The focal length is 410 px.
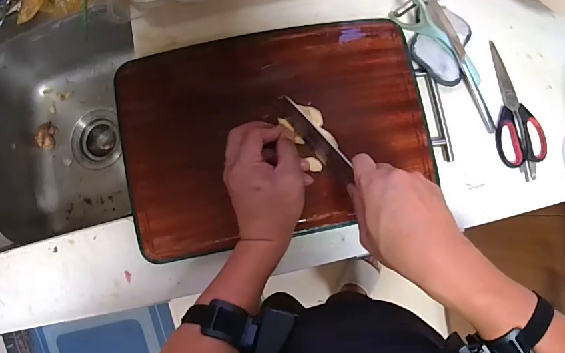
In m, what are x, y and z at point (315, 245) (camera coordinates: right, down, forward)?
(0.040, 0.083, 0.491)

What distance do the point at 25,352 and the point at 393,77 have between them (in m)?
1.513

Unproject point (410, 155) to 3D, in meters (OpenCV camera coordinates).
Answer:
(0.157, -0.028, 0.490)

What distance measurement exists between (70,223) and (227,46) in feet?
1.335

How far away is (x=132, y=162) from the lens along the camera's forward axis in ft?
1.563

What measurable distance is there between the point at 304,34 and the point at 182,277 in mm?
337

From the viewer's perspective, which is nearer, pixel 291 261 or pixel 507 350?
pixel 507 350

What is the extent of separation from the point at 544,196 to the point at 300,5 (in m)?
0.438

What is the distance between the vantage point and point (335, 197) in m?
0.482

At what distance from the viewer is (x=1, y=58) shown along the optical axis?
552mm

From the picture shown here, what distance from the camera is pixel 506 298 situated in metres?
0.291

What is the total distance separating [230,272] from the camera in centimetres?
38.8

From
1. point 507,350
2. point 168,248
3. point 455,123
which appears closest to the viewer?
point 507,350

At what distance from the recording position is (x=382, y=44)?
502 mm

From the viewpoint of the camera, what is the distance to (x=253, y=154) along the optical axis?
414mm

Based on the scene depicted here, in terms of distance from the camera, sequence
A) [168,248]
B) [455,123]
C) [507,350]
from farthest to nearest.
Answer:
[455,123] > [168,248] > [507,350]

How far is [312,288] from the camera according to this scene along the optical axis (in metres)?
1.215

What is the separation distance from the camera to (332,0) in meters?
0.522

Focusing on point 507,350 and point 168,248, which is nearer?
point 507,350

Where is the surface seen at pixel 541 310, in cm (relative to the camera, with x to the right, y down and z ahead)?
(22.1, 10.7, 28.5)

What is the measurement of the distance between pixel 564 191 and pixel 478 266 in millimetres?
350

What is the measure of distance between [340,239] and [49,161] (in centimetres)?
53.0
